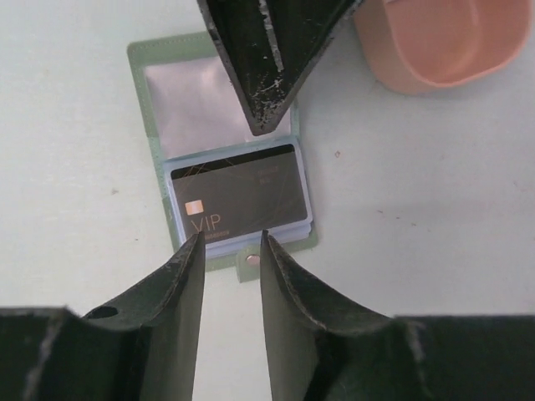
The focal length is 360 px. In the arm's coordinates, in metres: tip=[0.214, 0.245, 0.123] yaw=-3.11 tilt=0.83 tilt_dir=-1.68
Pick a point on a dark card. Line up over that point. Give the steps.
Dark card: at (238, 191)
Going straight down, the gripper lands at: (210, 215)
Gap right in the picture ≈ 0.018 m
Gap up in the picture ≈ 0.015 m
Picture right, in the arm's axes = (cos(yaw), sin(yaw)) = (cos(-3.11), sin(-3.11)) = (-1.000, -0.032)
Picture up, in the arm's axes = (-sin(yaw), cos(yaw)) = (0.032, -1.000)
Move = gap right × picture right + gap up × picture up = 0.018 × (-1.000, -0.032) + 0.015 × (0.032, -1.000) = (-0.018, -0.016) m
Target = tip + move = (0.214, 0.245) + (-0.018, -0.016) = (0.196, 0.229) m
Length of the move = √((-0.018)² + (-0.016)²) = 0.024 m
Already lined up (within 0.02 m)? 0.024 ≥ 0.02, so no
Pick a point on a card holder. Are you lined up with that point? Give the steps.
Card holder: at (199, 135)
Going straight down, the gripper lands at: (210, 215)
Gap right in the picture ≈ -0.007 m
Gap up in the picture ≈ 0.053 m
Picture right, in the arm's axes = (cos(yaw), sin(yaw)) = (cos(-3.11), sin(-3.11)) = (-1.000, -0.032)
Picture up, in the arm's axes = (-sin(yaw), cos(yaw)) = (0.032, -1.000)
Move = gap right × picture right + gap up × picture up = -0.007 × (-1.000, -0.032) + 0.053 × (0.032, -1.000) = (0.009, -0.053) m
Target = tip + move = (0.214, 0.245) + (0.009, -0.053) = (0.223, 0.192) m
Length of the move = √(0.009² + (-0.053)²) = 0.054 m
Lined up (within 0.02 m)? 0.054 ≥ 0.02, so no
